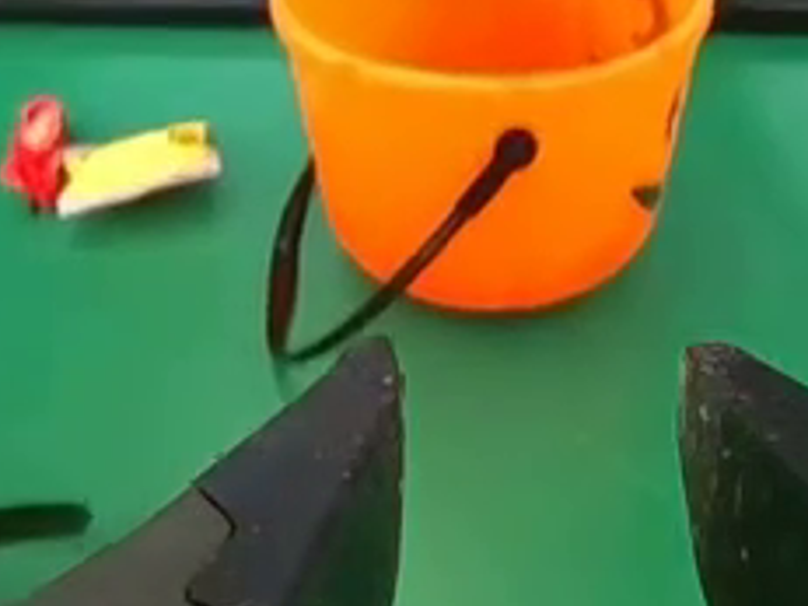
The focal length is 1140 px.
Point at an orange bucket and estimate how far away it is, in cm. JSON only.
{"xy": [487, 12], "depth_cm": 55.6}
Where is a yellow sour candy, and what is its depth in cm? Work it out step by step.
Position in the image: (162, 159)
Opposite edges: (65, 184), (211, 148)
Apparent span = √((211 − 65)² + (184 − 148)²) = 150 px
Physical span ≈ 7.4 cm
Depth = focal length × physical span ÷ apparent span = 1140 × 7.4 ÷ 150 = 56.2 cm
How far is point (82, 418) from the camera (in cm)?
46.2
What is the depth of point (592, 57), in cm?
54.3
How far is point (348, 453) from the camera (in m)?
0.080
